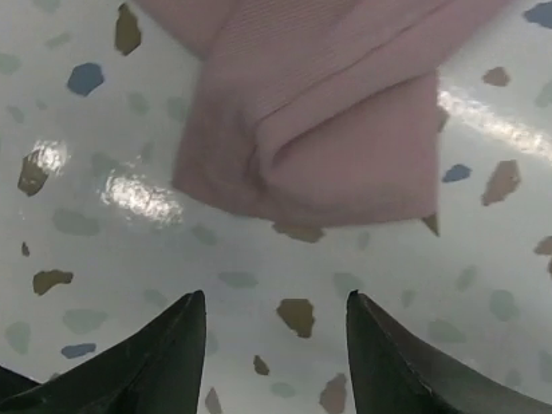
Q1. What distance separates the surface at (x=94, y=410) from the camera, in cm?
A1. 6.7 centimeters.

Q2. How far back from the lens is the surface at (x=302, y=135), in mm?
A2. 215 millimeters.

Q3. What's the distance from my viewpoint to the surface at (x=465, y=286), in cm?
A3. 22.1 centimeters.

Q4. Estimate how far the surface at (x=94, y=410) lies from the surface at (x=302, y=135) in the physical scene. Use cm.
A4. 16.1 centimeters.

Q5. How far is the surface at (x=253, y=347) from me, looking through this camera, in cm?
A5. 22.9 centimeters.

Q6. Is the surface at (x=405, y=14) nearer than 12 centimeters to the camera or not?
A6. No.

